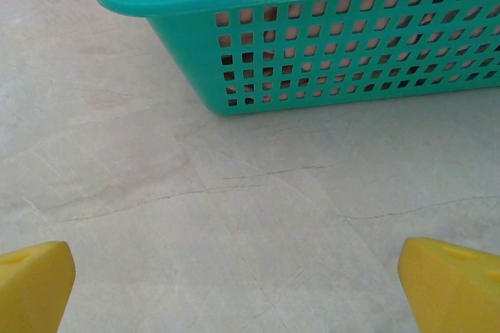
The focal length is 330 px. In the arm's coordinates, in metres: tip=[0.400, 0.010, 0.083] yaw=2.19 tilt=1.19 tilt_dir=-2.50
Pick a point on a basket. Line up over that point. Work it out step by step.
Basket: at (317, 42)
Spot straight below the gripper: (245, 316)
Gap right in the picture ≈ 0.042 m
Gap up in the picture ≈ 0.102 m
Picture right, in the arm's axes = (cos(yaw), sin(yaw)) = (cos(2.19), sin(2.19)) = (-0.580, 0.814)
Picture up, in the arm's axes = (-sin(yaw), cos(yaw)) = (-0.814, -0.580)
Move = gap right × picture right + gap up × picture up = 0.042 × (-0.580, 0.814) + 0.102 × (-0.814, -0.580) = (-0.107, -0.025) m
New position = tip + move = (0.400, 0.010) + (-0.107, -0.025) = (0.293, -0.015) m
Distance to move = √((-0.107)² + (-0.025)²) = 0.110 m
Lined up before moving (within 0.02 m)? 0.110 ≥ 0.02, so no
